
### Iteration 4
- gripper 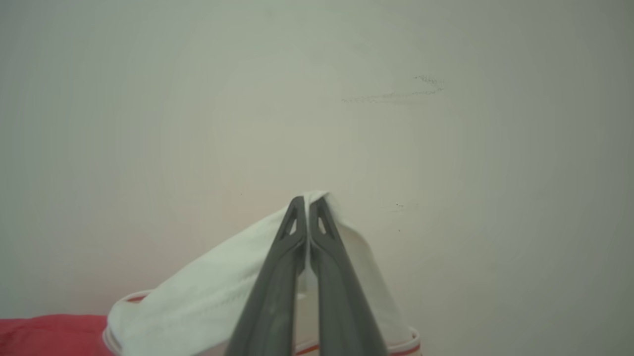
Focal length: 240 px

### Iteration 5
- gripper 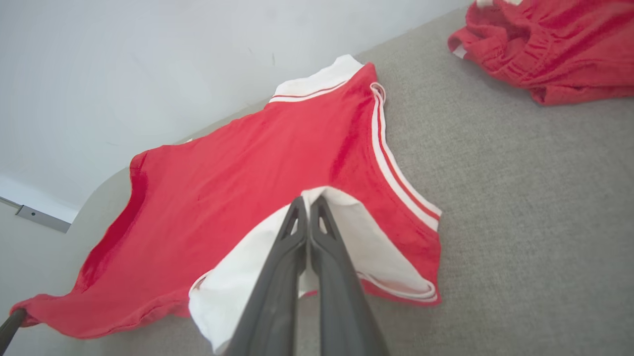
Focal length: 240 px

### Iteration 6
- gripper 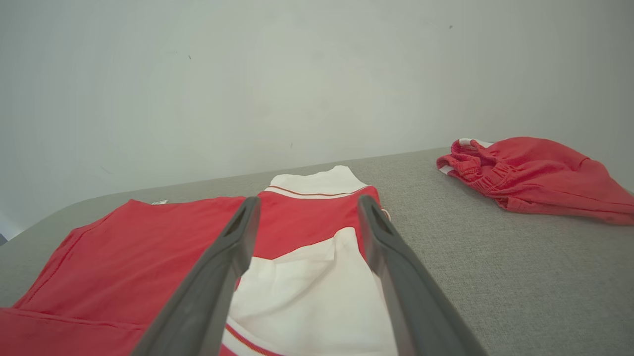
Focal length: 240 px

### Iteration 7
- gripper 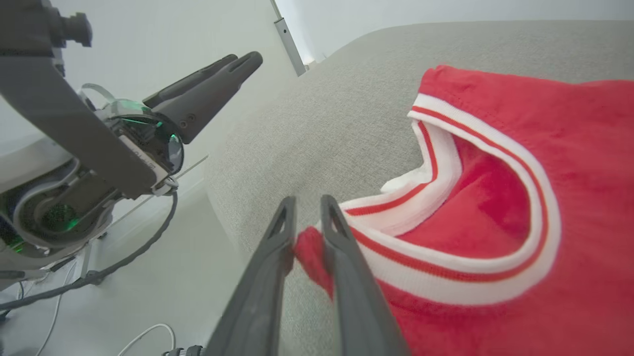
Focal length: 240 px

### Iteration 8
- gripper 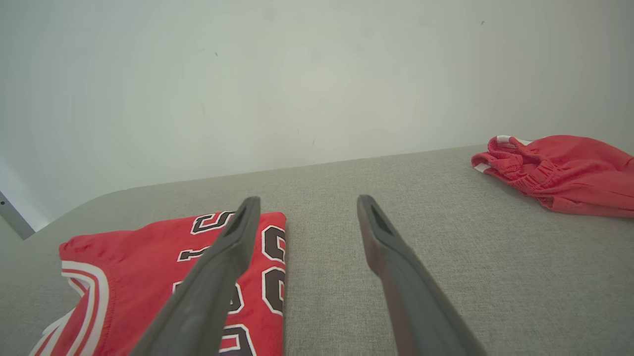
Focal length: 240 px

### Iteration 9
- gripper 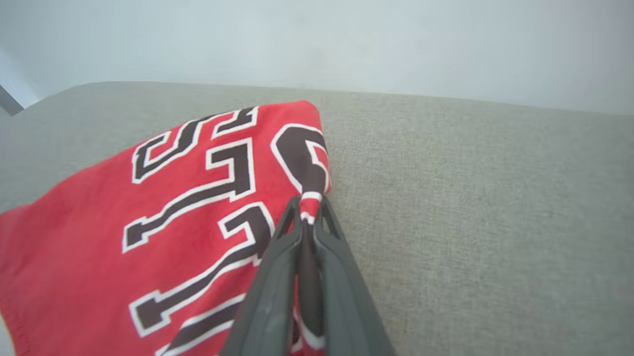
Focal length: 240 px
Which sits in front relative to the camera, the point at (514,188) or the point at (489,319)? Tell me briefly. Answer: the point at (489,319)
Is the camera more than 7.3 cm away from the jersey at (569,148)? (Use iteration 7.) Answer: Yes
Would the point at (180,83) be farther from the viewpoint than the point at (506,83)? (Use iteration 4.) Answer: Yes
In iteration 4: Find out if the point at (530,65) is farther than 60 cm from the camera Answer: No
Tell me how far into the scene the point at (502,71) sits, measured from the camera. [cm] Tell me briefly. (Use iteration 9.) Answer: Roughly 37.4 cm from the viewpoint.
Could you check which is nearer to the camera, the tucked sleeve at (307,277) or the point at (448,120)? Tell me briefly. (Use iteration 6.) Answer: The tucked sleeve at (307,277).
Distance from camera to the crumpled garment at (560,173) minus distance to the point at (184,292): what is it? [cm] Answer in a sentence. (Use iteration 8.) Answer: The crumpled garment at (560,173) sits 18.2 cm further back.
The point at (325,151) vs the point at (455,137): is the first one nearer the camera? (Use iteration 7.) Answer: No
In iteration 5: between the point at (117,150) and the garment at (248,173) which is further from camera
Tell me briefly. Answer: Farther: the point at (117,150)
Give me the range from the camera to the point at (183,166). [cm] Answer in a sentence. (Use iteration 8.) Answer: The point at (183,166) sits about 72.1 cm away.
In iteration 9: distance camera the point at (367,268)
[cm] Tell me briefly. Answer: Close to 12.8 cm.
